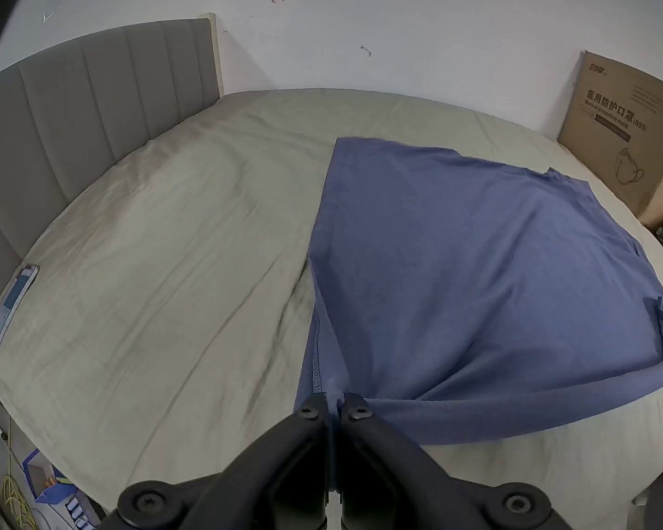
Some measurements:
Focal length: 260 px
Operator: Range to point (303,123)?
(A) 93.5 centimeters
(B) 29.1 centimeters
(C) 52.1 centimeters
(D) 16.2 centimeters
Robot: C
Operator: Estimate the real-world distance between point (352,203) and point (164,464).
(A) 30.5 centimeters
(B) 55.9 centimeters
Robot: A
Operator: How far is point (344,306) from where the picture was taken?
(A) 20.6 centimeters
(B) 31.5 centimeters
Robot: A
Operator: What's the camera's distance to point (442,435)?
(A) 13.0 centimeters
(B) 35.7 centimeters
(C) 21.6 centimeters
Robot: A
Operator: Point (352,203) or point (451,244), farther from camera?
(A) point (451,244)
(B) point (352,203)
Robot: B
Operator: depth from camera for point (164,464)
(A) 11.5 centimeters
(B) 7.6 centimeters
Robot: A
